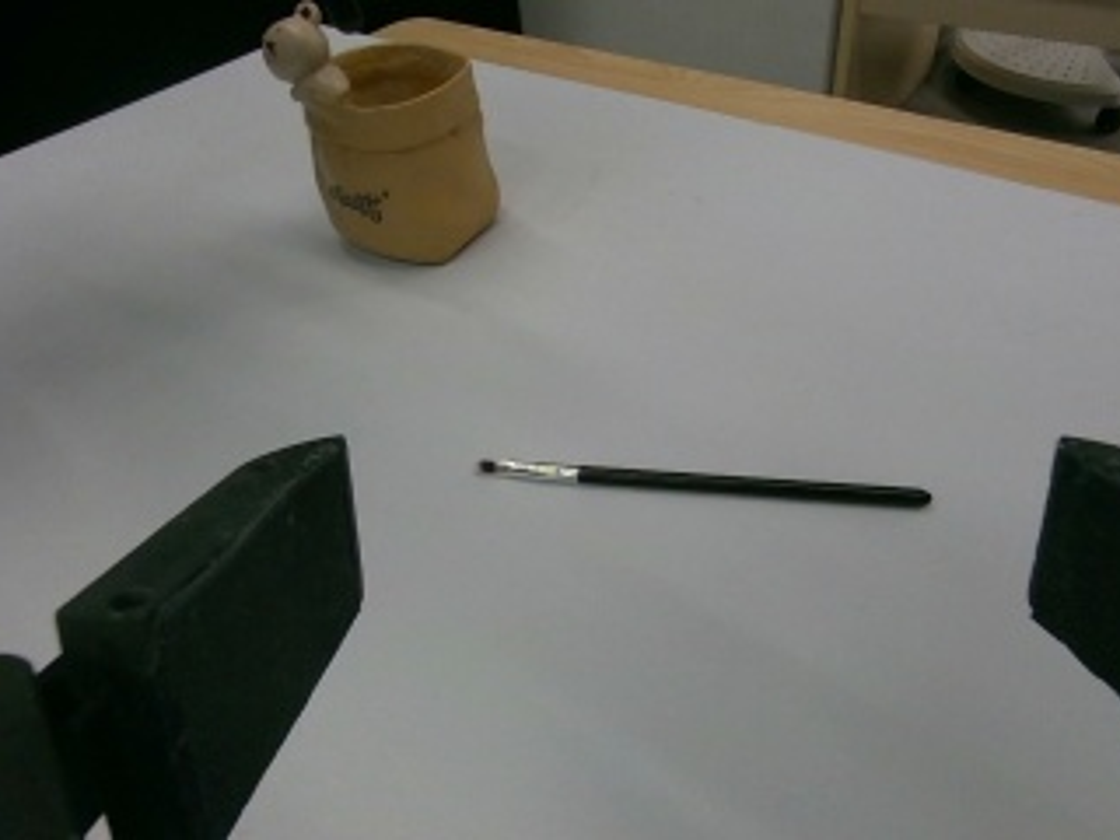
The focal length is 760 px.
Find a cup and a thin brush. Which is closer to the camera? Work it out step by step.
Cup: pixel (397, 148), depth ≈ 31.7 cm
Thin brush: pixel (708, 477), depth ≈ 25.2 cm
Comparison: 25.2 < 31.7
Closer to the camera: thin brush
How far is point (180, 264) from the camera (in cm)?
37.5
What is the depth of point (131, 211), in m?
0.417
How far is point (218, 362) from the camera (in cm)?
31.8
